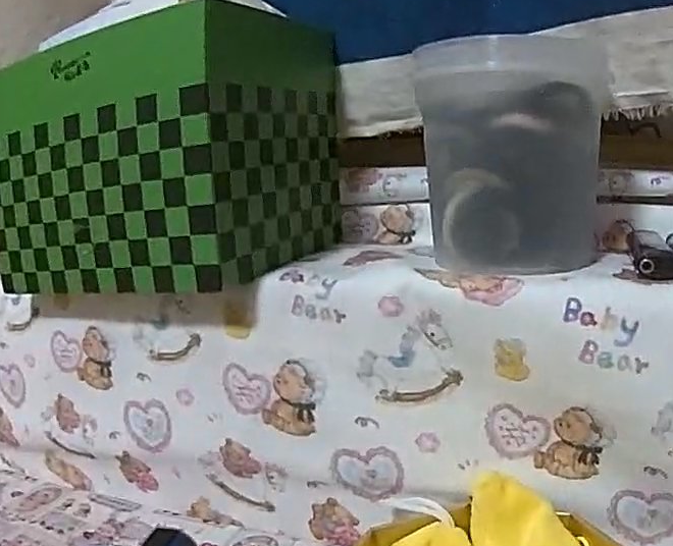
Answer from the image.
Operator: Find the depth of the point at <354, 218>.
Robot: 38.7 cm.
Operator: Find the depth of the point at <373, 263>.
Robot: 29.6 cm.
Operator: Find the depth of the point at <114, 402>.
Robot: 34.5 cm.
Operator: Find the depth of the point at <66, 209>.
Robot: 30.7 cm.
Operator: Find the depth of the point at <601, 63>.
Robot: 25.1 cm.
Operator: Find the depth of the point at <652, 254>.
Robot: 24.1 cm.
